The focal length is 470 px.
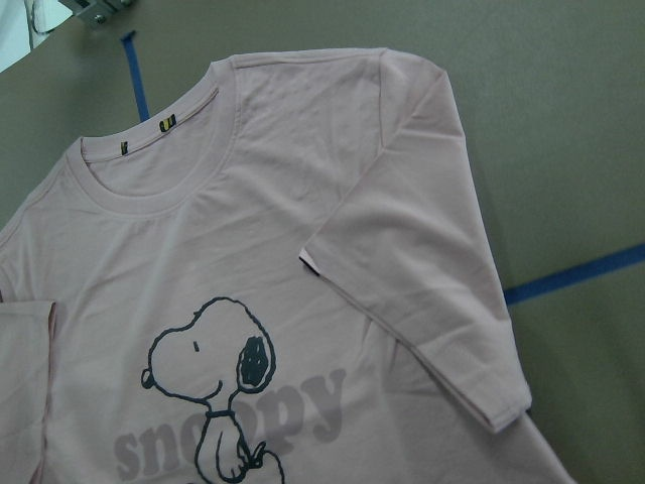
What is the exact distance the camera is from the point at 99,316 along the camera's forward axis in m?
0.404

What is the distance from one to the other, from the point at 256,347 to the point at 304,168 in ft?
0.455

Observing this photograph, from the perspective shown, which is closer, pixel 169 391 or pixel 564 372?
pixel 564 372

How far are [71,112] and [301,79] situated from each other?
0.820ft

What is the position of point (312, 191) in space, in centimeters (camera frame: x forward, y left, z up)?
(35.0, 0.8, 3.7)

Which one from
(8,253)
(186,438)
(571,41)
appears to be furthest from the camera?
(8,253)

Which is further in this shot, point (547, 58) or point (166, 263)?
point (166, 263)

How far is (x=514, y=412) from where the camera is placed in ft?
0.880

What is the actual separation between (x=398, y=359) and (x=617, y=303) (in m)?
0.133

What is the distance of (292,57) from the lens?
375 mm

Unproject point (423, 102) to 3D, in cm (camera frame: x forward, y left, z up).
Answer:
(32.9, -7.1, 9.8)

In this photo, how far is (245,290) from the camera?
0.357m

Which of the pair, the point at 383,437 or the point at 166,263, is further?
the point at 166,263

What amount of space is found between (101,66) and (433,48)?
1.055 feet

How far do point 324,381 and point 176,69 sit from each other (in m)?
0.300

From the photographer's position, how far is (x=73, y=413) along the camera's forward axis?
398 millimetres

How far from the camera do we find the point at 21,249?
454 mm

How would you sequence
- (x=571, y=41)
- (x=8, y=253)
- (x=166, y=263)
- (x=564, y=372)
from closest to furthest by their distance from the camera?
(x=564, y=372), (x=571, y=41), (x=166, y=263), (x=8, y=253)

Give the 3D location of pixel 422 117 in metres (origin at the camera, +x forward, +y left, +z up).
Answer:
(0.328, -0.070, 0.087)

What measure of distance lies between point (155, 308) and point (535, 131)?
31.4cm

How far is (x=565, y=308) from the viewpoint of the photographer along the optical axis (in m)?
0.278

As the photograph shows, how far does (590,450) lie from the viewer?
26.2 centimetres

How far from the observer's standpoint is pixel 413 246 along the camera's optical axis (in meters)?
0.316
